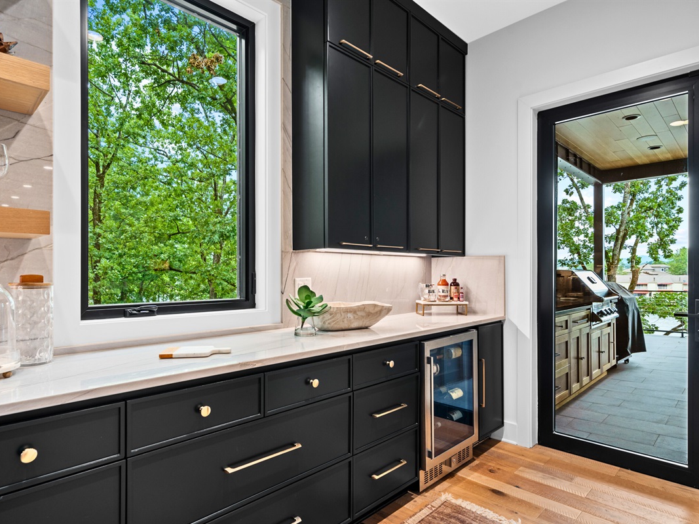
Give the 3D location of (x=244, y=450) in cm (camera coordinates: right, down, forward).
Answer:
(-36, 65, 150)

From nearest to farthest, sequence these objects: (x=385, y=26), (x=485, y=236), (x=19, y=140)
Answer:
(x=19, y=140)
(x=385, y=26)
(x=485, y=236)

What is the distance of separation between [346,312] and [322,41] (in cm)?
143

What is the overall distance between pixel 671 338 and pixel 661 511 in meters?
0.90

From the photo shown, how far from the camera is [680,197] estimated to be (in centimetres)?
240

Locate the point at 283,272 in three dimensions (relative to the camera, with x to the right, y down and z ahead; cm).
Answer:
(-36, 6, 241)

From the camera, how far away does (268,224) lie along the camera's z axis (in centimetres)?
234

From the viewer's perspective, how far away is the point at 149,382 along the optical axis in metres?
1.25

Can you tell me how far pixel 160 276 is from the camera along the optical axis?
6.66 ft

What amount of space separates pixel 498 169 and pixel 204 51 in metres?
2.04

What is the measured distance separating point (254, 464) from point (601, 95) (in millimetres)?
2843

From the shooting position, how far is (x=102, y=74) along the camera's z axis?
1872 millimetres

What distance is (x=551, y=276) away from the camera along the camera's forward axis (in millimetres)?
2885

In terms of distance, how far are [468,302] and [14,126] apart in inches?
108

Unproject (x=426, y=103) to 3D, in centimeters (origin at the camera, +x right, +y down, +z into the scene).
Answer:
(52, -107, 291)

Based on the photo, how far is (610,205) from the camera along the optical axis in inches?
106

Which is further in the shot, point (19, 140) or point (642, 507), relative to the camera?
point (642, 507)

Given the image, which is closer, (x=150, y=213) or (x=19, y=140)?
(x=19, y=140)

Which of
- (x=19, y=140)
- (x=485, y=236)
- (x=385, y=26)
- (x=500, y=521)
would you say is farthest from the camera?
(x=485, y=236)

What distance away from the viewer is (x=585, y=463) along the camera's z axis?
263 centimetres

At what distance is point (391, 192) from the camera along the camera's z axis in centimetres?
263

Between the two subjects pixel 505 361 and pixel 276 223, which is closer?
pixel 276 223

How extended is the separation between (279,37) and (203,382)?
192 centimetres
